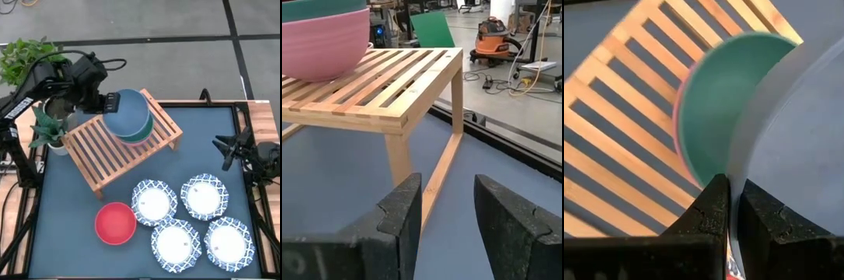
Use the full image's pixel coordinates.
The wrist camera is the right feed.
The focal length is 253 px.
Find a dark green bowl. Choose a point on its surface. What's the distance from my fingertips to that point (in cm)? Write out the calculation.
Where the fingertips would meet: at (730, 186), depth ≈ 11.0 cm
Dark green bowl: at (716, 136), depth ≈ 22.3 cm
Forward = object depth − fingertip depth = 22.3 − 11.0 = 11.3 cm
Right of the fingertips ≈ -0.1 cm
Down from the fingertips ≈ -2.4 cm
Straight-line distance = √(forward² + right² + down²) = √(11.3² + (-0.1)² + (-2.4)²) = 11.6 cm
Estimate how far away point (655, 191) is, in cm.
26.8
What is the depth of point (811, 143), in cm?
13.2
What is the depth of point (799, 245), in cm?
4.6
